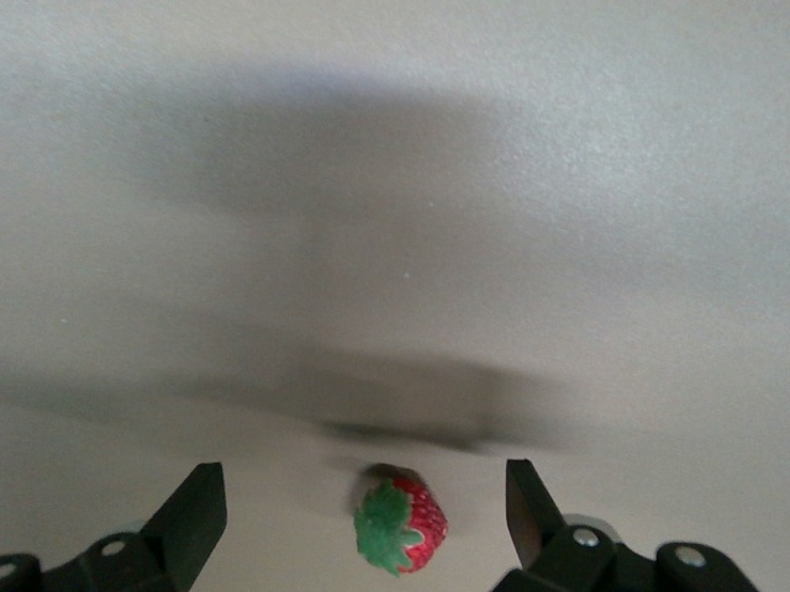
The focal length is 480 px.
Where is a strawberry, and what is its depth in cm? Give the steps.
Location: (399, 518)
Endpoints: (371, 488), (424, 564)
Size in pixels = sqrt((424 - 371)^2 + (564 - 488)^2) = 93 px
Physical size: about 3.2 cm
Depth = focal length * physical size / size in pixels = 480 * 3.2 / 93 = 16.5 cm
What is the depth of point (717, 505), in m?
0.182
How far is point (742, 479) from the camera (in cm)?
17.7
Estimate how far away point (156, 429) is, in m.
0.187
